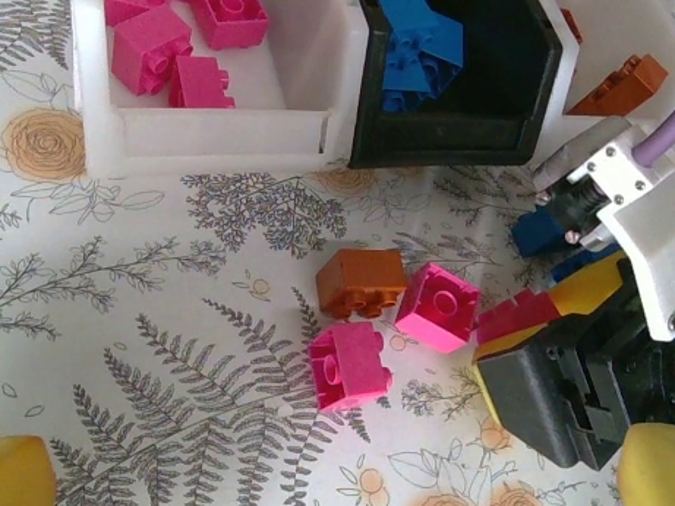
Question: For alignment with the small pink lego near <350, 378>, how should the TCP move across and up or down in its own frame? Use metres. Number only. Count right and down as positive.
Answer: (+0.008, +0.076)

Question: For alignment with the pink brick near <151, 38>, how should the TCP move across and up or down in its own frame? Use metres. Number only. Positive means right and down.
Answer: (-0.084, -0.045)

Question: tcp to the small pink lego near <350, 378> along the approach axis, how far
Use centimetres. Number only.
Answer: 11.6

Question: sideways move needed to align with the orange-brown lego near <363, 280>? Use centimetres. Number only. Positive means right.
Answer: +1.5

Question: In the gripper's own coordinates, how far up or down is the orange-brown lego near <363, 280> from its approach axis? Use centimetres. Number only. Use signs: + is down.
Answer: +5.1

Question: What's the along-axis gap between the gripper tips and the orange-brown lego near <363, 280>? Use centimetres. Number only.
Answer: 15.4

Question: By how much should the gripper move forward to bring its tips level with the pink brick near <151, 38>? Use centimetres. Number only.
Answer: 21.6

